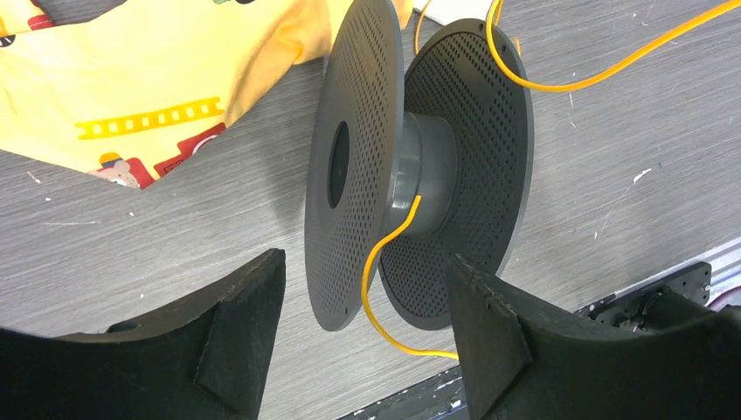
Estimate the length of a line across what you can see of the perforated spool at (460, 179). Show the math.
Actual size ≈ 16.7 cm
Opposite edges: (440, 328), (482, 23)
Size in the image = √((482 - 440)² + (328 - 23)²) = 308 px
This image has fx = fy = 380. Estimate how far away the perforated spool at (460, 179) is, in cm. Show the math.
Distance from the camera = focal length × actual size / size in the image = 380 × 16.7 / 308 = 20.6 cm
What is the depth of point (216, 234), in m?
0.326
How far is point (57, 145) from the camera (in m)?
0.246
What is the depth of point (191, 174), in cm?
30.7
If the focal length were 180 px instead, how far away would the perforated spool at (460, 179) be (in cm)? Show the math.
Distance from the camera = focal length × actual size / size in the image = 180 × 16.7 / 308 = 9.8 cm
